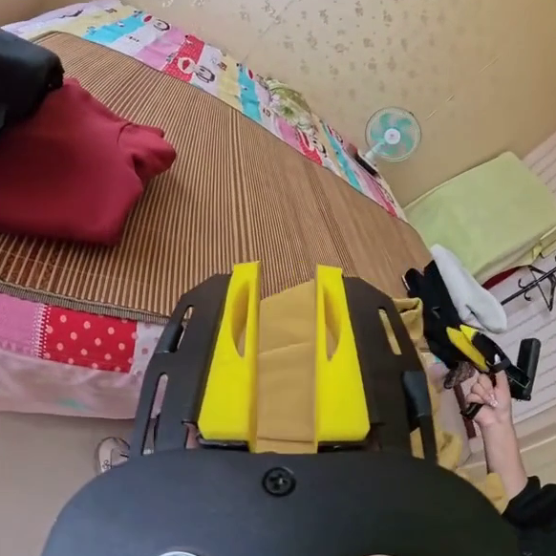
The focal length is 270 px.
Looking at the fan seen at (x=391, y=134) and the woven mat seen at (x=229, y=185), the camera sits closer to the woven mat.
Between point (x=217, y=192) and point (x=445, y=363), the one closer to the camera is point (x=217, y=192).
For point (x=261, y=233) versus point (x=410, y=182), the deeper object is point (x=410, y=182).
